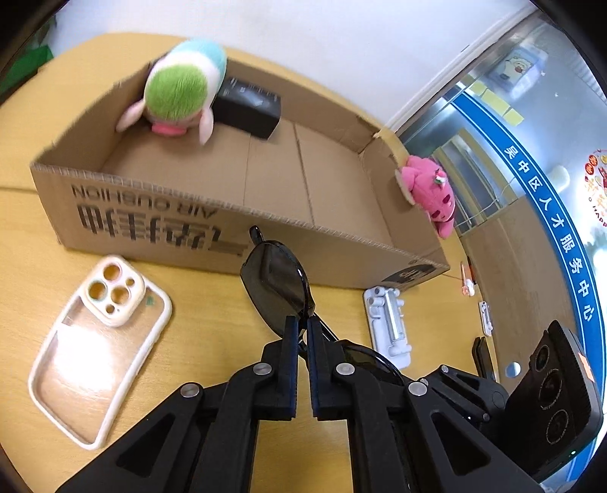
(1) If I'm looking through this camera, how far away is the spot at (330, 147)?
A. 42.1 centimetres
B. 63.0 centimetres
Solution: A
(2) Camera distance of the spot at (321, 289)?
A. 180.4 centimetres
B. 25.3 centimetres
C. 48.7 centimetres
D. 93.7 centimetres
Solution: B
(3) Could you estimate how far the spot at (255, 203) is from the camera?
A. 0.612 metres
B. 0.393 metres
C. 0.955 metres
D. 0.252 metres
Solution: D
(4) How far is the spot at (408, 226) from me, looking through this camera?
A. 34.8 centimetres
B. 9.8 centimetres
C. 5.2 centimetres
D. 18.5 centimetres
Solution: A
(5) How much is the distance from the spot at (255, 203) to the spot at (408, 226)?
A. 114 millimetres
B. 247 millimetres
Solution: B
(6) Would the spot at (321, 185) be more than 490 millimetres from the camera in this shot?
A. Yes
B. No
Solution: B
